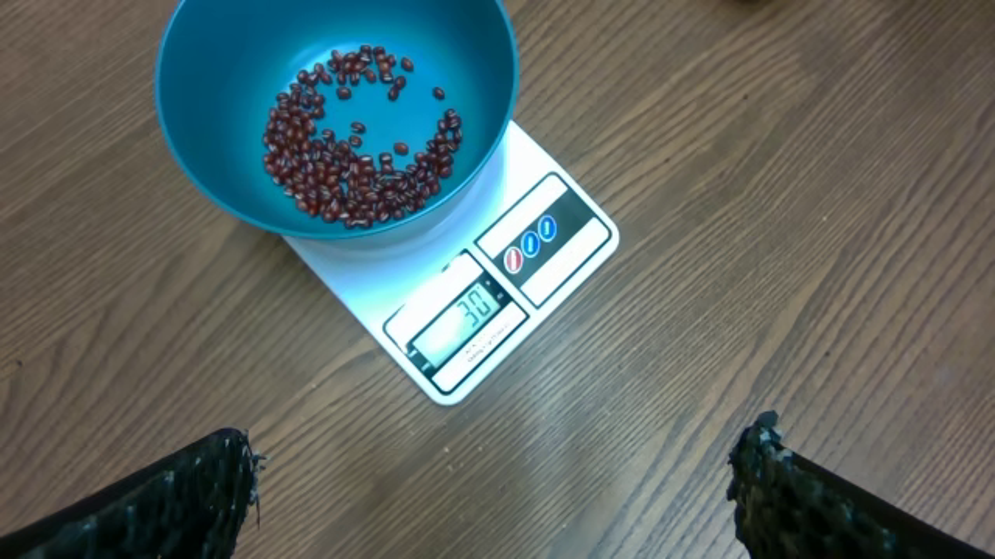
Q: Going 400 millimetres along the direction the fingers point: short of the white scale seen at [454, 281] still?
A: Nope
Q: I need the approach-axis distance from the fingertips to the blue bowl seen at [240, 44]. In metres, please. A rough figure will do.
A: Approximately 0.22 metres.
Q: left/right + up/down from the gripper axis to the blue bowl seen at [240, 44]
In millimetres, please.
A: The gripper should go 138 millimetres to the left and 68 millimetres up.
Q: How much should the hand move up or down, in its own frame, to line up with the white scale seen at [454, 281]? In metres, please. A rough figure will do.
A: Move 0.06 metres down.
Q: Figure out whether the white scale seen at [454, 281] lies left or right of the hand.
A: Left, I think.
